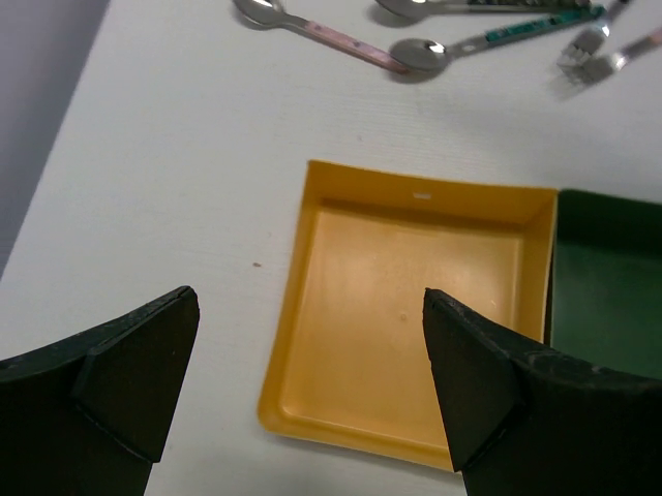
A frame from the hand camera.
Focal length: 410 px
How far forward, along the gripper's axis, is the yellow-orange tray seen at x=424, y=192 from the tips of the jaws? 15.6 cm
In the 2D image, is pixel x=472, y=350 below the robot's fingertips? Yes
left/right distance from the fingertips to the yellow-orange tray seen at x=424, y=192 Right 8.4 cm
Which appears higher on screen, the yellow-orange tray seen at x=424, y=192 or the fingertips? The yellow-orange tray seen at x=424, y=192
